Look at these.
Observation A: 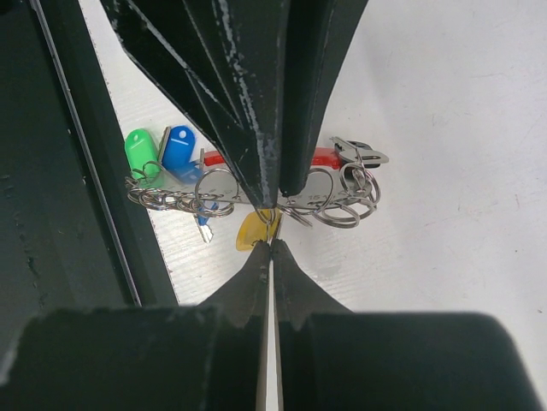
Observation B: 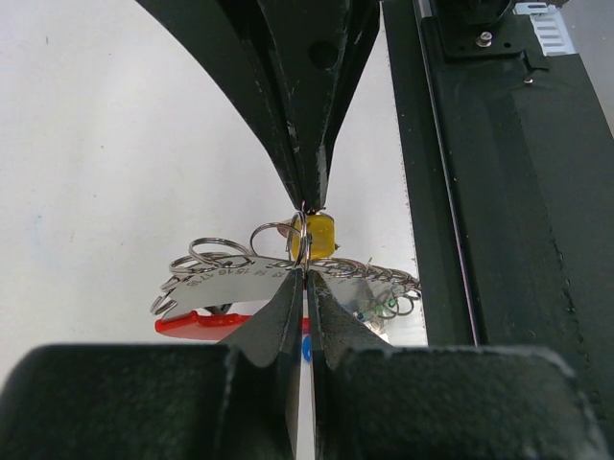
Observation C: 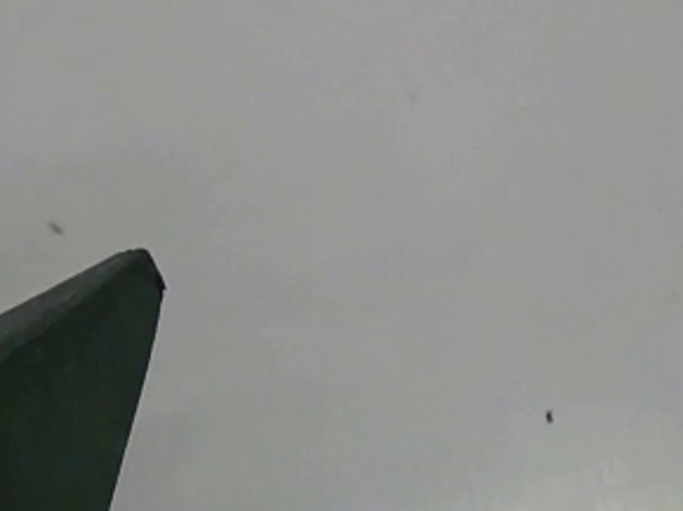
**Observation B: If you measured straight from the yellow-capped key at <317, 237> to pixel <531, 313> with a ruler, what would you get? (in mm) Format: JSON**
{"answer_mm": 178}

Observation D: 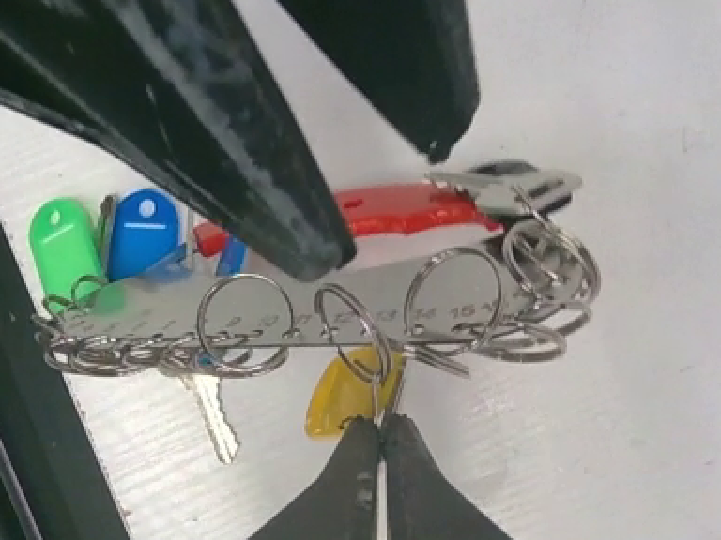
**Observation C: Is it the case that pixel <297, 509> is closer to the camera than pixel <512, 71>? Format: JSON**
{"answer": true}

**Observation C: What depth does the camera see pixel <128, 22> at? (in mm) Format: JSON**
{"answer_mm": 348}

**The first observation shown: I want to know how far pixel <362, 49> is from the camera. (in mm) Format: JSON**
{"answer_mm": 245}

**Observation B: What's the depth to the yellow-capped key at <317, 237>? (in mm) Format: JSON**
{"answer_mm": 164}

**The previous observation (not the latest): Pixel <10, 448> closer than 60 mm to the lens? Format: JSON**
{"answer": false}

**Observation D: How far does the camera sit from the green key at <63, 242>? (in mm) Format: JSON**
{"answer_mm": 243}

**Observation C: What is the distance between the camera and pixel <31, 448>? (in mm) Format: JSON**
{"answer_mm": 111}

